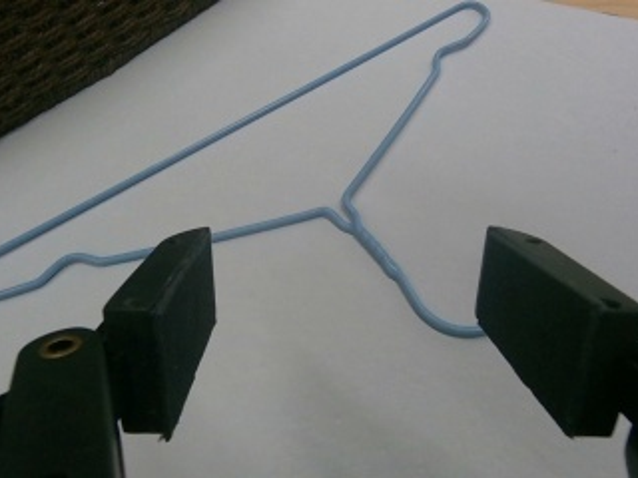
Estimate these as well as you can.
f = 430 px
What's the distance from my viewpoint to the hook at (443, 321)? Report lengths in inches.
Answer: 7.5
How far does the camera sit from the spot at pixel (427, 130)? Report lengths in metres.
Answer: 0.264
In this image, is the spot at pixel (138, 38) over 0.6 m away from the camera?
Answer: No
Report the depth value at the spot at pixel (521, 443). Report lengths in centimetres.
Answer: 16.2
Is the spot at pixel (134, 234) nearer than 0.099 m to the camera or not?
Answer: No
